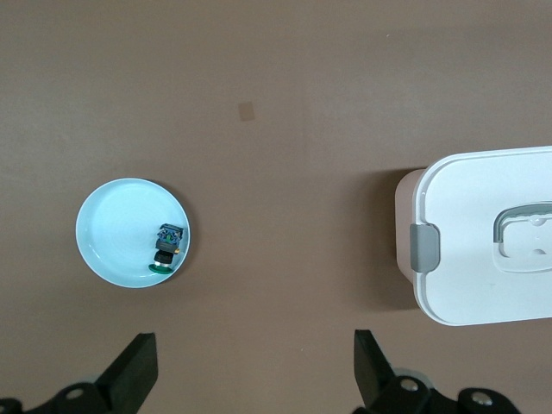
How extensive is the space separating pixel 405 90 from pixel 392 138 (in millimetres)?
83

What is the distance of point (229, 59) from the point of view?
1.783 ft

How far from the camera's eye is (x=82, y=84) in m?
0.535

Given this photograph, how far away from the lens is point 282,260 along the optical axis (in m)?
0.589

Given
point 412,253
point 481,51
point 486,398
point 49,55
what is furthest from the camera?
point 481,51

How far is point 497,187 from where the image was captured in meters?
0.435

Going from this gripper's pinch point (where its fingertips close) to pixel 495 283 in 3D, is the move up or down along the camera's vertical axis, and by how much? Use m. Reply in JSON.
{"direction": "down", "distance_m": 0.037}

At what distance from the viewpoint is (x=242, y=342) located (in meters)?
0.603

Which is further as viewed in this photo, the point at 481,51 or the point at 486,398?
the point at 481,51

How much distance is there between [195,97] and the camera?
0.548 metres

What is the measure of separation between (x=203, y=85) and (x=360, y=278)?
427mm

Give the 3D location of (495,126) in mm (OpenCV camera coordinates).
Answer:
(381, -148, 581)

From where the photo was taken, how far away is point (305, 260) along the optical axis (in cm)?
59.1

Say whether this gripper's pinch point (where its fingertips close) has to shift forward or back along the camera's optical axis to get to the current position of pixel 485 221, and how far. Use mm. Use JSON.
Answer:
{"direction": "forward", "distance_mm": 277}

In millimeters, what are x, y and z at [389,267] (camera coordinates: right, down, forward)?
(200, 103, 601)

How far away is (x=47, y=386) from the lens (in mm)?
593

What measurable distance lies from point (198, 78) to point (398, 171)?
37.3 centimetres

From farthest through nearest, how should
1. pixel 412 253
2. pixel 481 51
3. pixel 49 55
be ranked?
pixel 481 51
pixel 49 55
pixel 412 253

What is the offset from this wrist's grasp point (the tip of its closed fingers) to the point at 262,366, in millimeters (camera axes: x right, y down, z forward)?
(-19, 225, 447)

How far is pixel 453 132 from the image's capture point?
578 millimetres

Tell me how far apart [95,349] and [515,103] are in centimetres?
85.8

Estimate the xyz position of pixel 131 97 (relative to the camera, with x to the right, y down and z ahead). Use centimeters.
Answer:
(-24.0, -18.6, 54.2)

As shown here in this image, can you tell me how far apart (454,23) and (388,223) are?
0.354 metres

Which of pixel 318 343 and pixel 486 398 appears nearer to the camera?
pixel 486 398

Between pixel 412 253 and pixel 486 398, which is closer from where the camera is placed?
pixel 486 398

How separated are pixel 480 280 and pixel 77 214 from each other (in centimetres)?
63.2

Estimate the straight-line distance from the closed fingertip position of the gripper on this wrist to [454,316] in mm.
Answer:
396
